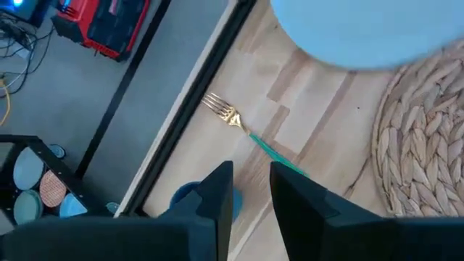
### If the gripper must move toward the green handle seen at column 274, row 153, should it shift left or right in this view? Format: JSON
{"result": "right"}

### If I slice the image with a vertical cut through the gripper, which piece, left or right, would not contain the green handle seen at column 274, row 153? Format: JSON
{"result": "left"}

